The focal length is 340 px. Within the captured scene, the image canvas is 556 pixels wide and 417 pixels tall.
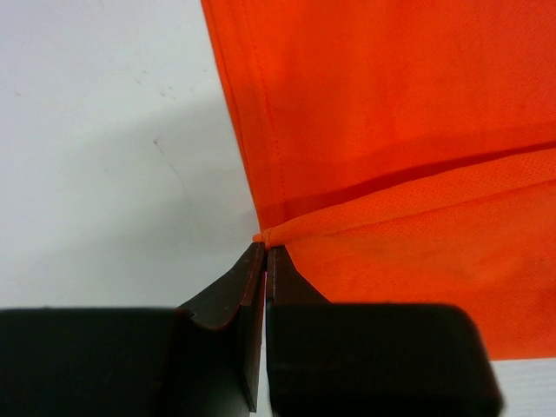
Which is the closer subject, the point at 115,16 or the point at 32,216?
the point at 115,16

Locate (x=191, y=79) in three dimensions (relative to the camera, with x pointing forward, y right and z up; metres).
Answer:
(0.168, -0.044, 0.067)

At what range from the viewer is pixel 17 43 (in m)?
0.180

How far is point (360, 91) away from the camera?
0.157 meters

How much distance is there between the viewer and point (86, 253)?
21.1 cm

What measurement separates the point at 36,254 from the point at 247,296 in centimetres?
20.1

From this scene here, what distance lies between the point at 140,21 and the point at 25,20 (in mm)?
66

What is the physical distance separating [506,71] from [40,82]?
233 millimetres

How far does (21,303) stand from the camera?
0.235 meters

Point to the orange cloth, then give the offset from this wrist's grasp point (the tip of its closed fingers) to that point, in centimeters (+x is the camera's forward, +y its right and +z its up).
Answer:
(400, 130), offset (1.1, 6.3, 5.6)

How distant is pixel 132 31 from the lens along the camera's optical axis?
16.7 centimetres

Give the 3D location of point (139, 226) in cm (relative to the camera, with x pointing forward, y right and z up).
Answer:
(19.8, -8.3, -0.8)

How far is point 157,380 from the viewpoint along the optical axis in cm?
3.3

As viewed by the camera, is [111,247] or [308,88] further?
[111,247]

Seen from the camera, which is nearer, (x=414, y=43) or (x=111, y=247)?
(x=414, y=43)

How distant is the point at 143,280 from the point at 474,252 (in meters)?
0.187

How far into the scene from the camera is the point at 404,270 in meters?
0.177

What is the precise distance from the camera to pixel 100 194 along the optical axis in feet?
0.648
